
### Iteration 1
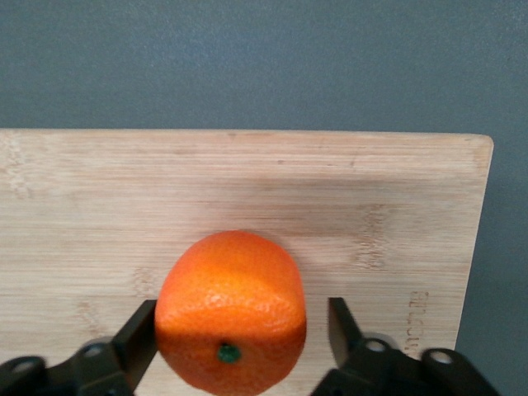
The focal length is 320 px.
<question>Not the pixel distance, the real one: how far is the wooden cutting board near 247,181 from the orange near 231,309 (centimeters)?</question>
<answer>6.7</answer>
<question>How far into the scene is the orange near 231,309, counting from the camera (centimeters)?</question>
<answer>11.8</answer>

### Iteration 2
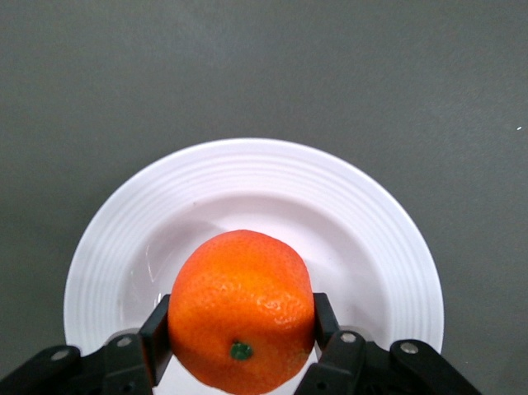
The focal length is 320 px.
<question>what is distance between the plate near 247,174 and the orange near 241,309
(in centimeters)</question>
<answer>8.3</answer>

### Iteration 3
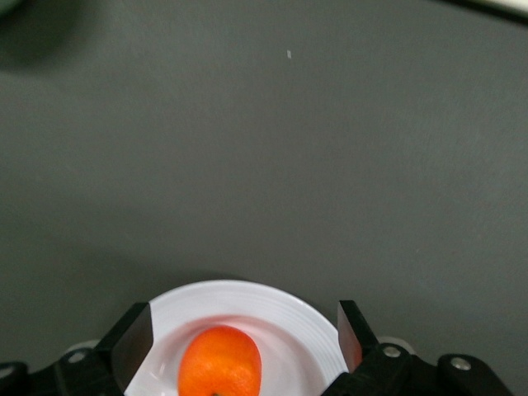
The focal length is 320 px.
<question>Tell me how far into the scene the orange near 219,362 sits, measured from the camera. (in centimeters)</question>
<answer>23.6</answer>

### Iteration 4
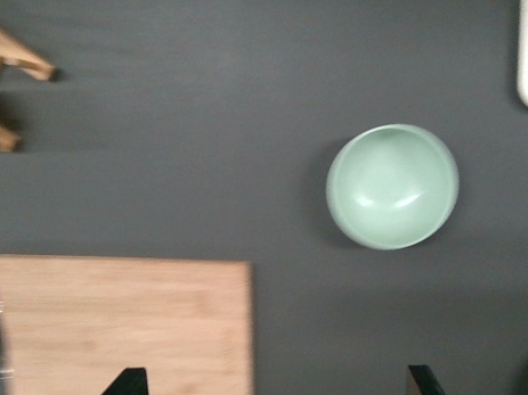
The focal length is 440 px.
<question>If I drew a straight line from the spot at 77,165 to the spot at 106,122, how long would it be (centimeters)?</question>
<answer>6.6</answer>

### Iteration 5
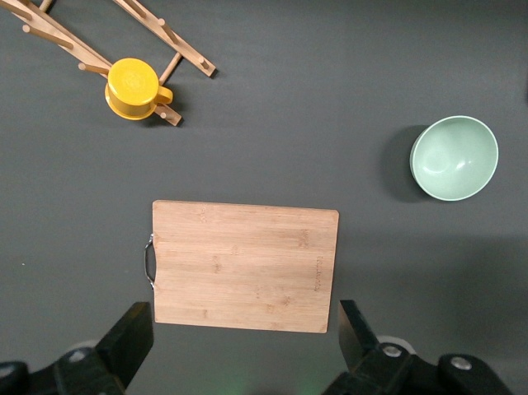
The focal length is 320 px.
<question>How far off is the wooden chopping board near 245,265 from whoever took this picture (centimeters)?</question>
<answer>58.5</answer>
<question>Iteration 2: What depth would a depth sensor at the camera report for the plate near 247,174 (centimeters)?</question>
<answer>18.0</answer>
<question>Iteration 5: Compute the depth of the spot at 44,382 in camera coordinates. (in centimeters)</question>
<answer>10.0</answer>

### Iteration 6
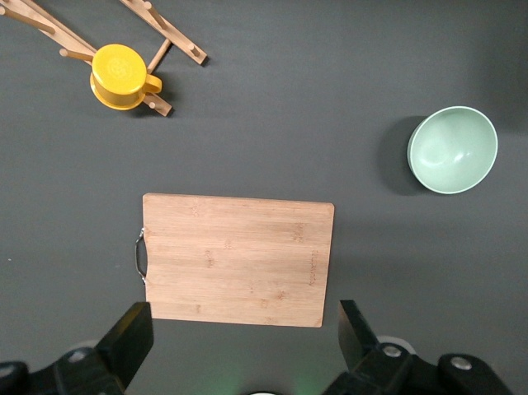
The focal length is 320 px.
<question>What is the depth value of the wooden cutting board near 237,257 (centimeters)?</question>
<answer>57.2</answer>
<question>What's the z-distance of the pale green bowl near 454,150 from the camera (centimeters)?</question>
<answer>53.2</answer>
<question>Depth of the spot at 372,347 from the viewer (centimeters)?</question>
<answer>11.3</answer>
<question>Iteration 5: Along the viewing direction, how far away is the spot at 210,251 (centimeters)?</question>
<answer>58.2</answer>
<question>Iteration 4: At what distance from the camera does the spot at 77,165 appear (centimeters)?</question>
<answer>57.0</answer>
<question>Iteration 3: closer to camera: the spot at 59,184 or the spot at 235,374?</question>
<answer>spot at 235,374</answer>
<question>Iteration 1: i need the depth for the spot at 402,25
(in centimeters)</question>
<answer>15.5</answer>
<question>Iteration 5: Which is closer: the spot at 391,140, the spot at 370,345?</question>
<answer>spot at 370,345</answer>
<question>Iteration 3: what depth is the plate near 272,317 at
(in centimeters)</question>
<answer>26.1</answer>
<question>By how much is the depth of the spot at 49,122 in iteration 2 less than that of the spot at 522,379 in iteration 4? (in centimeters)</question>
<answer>32.6</answer>
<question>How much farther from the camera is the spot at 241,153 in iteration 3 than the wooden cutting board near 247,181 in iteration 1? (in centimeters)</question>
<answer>11.1</answer>
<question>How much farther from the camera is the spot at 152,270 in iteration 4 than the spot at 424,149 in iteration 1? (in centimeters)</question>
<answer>40.8</answer>
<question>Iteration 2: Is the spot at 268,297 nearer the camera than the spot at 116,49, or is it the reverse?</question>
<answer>spot at 268,297</answer>
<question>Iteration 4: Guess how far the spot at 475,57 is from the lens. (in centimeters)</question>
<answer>48.6</answer>
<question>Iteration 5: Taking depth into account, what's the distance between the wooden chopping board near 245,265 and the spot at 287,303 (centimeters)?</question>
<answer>10.8</answer>
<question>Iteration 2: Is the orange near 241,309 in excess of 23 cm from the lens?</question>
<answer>No</answer>
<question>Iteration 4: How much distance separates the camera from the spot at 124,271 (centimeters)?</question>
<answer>56.9</answer>
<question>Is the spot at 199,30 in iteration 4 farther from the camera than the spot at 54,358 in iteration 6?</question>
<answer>No</answer>
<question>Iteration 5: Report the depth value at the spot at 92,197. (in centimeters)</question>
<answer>57.9</answer>
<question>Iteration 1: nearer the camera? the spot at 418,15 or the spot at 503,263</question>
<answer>spot at 418,15</answer>
